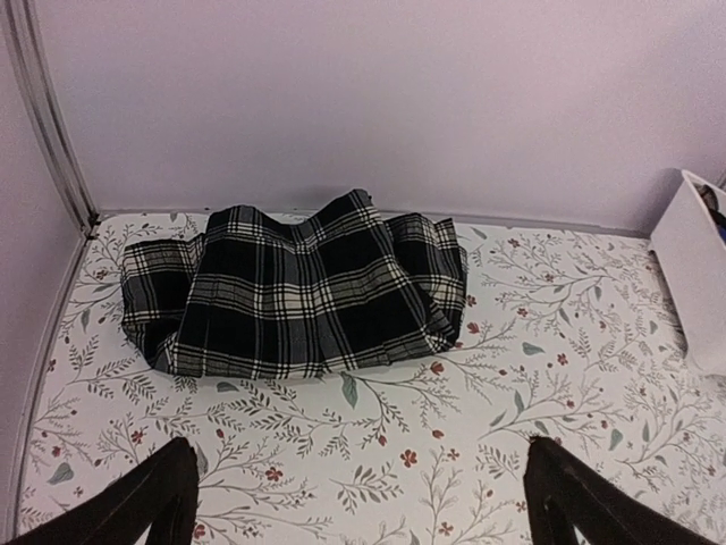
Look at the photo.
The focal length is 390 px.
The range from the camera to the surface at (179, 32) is 0.33 metres.
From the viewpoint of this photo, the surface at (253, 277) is 0.38 metres away.
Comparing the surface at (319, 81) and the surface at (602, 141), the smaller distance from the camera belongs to the surface at (319, 81).
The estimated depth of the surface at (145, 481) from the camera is 0.07 metres.
